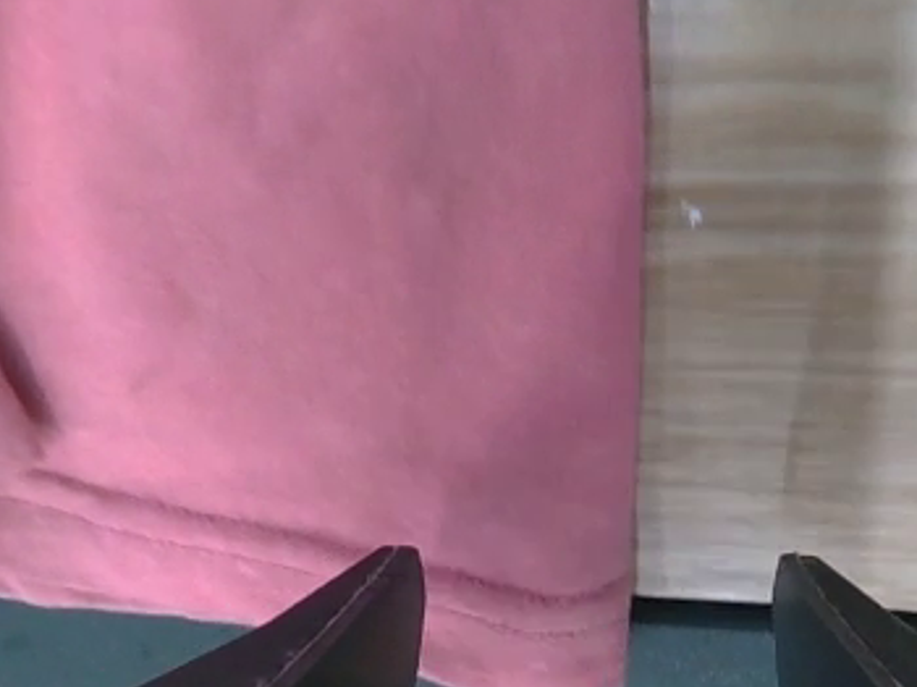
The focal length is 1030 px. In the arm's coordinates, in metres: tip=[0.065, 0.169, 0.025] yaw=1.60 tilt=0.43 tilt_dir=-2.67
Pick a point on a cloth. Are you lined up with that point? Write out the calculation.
Cloth: pixel (208, 158)
Where the gripper would land: (613, 530)
Offset right in the image ≈ -0.060 m
Offset up in the image ≈ 0.056 m
Image right, in the arm's axes = (cos(yaw), sin(yaw)) = (cos(1.60), sin(1.60)) = (-0.029, 1.000)
Image up, in the arm's axes = (-sin(yaw), cos(yaw)) = (-1.000, -0.029)
Move = offset right · image right + offset up · image up = -0.060 · (-0.029, 1.000) + 0.056 · (-1.000, -0.029) = (-0.054, -0.062) m
Target = tip + move = (0.065, 0.169) + (-0.054, -0.062) = (0.011, 0.107) m
Length of the move = √((-0.054)² + (-0.062)²) = 0.082 m
Lined up (within 0.02 m)? 0.082 ≥ 0.02, so no
